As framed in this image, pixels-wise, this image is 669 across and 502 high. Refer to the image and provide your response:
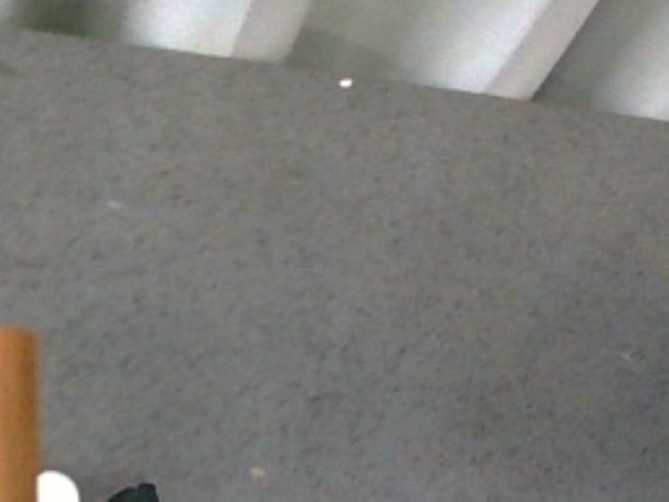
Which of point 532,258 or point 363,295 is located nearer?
point 363,295

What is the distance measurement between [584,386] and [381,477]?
0.13m

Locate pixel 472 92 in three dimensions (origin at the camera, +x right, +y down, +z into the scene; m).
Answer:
(0.081, -0.092, 0.605)

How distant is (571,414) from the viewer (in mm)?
482

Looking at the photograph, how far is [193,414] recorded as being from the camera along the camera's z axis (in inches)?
16.39

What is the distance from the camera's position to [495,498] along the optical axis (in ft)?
1.44

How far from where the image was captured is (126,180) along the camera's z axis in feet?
1.57

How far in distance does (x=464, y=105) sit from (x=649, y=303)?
155mm

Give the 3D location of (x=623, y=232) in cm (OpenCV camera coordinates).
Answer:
(16.5, -1.1, 58.0)

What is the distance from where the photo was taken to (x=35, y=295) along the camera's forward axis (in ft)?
1.40

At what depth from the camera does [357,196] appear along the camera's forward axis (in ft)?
1.72

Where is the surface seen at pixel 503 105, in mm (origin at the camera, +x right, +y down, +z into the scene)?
(101, -86, 612)

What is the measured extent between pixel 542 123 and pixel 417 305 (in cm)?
18.1

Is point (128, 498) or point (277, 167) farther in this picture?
point (277, 167)

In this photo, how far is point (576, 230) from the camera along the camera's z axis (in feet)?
1.86

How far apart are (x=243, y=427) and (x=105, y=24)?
232mm

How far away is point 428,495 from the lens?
0.43 m

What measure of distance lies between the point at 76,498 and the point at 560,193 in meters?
0.32

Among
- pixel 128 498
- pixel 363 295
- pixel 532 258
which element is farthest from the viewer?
pixel 532 258

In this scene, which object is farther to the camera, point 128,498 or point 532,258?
point 532,258

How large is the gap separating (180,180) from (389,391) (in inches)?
5.34

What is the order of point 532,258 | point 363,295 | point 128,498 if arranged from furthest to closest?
point 532,258
point 363,295
point 128,498

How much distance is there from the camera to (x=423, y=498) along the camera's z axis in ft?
1.40
